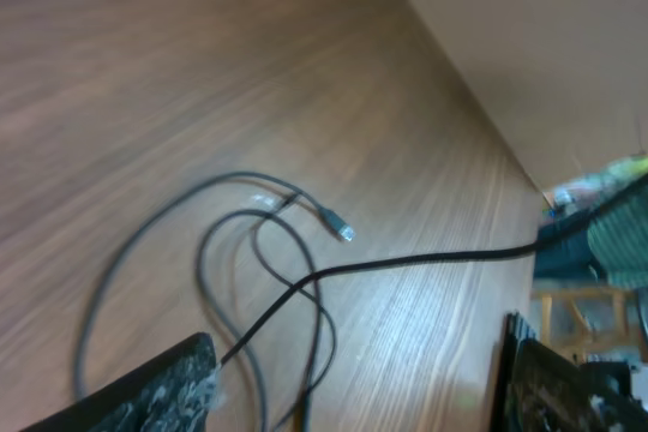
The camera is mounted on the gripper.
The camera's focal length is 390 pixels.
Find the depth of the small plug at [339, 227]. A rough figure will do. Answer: I'd say 419 mm.
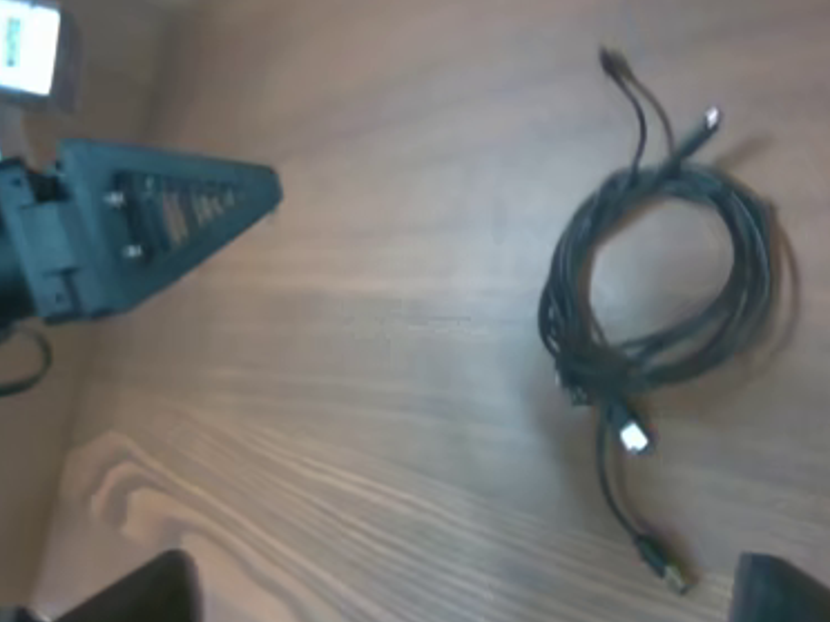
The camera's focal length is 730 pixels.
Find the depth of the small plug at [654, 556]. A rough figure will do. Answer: I'd say 358 mm.
